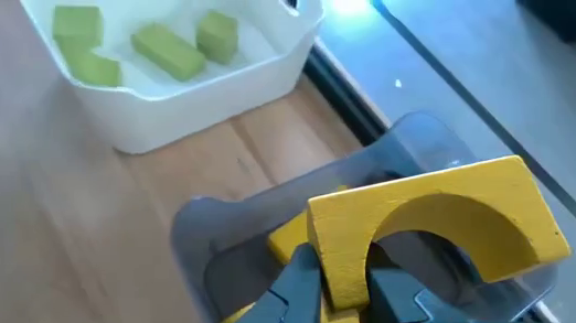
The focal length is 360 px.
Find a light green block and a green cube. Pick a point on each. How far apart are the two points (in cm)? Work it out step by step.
Light green block: pixel (164, 49), depth ≈ 31.5 cm
Green cube: pixel (216, 33), depth ≈ 32.0 cm
Gap across the image ≈ 4.8 cm
Depth gap = 32.0 − 31.5 = 0.5 cm
Straight-line distance = √(gap across the image² + depth gap²) = √(4.8² + 0.5²) = 4.8 cm
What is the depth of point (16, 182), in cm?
25.7
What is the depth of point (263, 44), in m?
0.374
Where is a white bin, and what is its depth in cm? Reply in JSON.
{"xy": [147, 111], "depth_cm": 24.5}
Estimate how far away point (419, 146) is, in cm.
30.0
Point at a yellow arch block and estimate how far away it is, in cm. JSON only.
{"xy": [473, 203], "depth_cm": 9.9}
